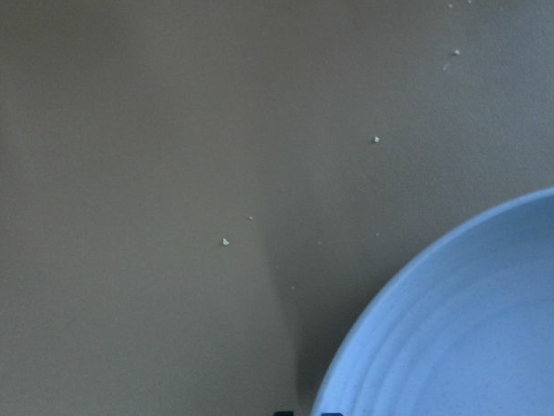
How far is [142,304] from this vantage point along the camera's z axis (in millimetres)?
169

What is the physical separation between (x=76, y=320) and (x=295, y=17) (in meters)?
0.15

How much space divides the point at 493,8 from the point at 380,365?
0.15 meters

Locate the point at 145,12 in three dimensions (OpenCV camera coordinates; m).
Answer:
(-0.053, -0.079, 0.170)

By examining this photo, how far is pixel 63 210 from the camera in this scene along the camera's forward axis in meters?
0.17

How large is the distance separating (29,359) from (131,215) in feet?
0.23

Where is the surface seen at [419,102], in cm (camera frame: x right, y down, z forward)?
(5.9, -4.3, 17.3)

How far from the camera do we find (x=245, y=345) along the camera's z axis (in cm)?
17.0

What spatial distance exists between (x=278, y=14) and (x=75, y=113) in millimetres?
91

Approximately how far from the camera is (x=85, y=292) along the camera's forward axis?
0.17 metres

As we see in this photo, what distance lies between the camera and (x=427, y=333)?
0.17 m

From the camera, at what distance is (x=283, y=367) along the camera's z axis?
171 mm

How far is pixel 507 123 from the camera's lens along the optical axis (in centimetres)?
17.4

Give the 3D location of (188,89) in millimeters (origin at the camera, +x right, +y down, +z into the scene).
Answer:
(-36, -48, 170)

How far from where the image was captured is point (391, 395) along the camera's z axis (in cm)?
16.4

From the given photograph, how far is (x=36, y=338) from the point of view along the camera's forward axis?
16.7 cm

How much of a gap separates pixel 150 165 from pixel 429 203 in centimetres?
11.5

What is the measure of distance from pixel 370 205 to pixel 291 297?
0.05m
